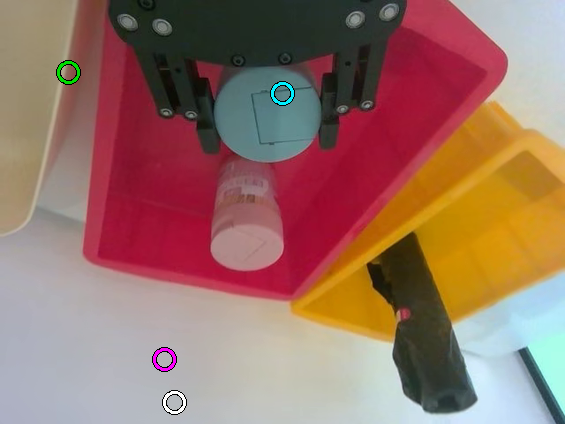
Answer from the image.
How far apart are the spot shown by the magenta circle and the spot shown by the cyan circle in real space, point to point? 25.8 centimeters
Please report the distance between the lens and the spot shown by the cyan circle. 14.9 centimeters
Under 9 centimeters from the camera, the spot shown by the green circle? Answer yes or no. no
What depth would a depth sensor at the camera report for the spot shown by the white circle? 28.6 centimeters
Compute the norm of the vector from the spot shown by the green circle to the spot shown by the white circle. 25.7 centimeters
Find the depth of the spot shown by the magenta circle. 30.3 centimeters
